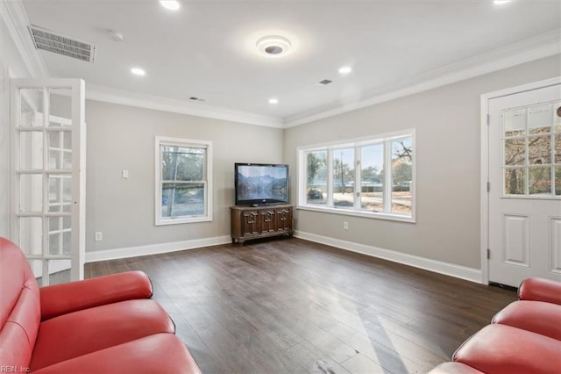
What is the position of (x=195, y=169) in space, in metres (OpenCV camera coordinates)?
(-1.58, -0.34, 4.92)

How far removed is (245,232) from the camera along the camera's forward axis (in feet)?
16.1

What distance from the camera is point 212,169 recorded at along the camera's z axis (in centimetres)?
501

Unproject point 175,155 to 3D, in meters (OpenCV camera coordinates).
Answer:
(-1.87, -0.56, 4.71)

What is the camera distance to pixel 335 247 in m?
4.77

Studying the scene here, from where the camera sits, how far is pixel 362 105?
4.33m

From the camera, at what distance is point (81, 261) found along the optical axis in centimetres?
227

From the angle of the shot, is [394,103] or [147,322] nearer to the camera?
[147,322]

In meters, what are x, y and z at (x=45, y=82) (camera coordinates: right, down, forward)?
(-2.01, -0.90, 2.26)

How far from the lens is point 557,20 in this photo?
235 centimetres

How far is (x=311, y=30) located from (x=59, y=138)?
3162mm

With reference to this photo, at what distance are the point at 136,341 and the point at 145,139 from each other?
12.7 feet

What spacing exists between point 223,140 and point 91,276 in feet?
9.91

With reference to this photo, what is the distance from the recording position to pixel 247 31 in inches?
98.0

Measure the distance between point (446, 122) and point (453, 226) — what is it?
4.32 feet

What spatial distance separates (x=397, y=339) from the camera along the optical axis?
6.43 ft

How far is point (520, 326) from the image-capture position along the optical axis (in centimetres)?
129

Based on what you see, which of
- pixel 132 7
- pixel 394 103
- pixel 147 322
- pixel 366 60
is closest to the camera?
pixel 147 322

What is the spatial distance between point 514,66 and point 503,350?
121 inches

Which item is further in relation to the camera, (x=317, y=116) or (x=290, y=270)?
(x=317, y=116)

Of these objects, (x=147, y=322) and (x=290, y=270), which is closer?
(x=147, y=322)

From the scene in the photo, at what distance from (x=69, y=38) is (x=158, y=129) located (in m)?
1.93

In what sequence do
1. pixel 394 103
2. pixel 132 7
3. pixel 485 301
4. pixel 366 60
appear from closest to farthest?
pixel 132 7 → pixel 485 301 → pixel 366 60 → pixel 394 103
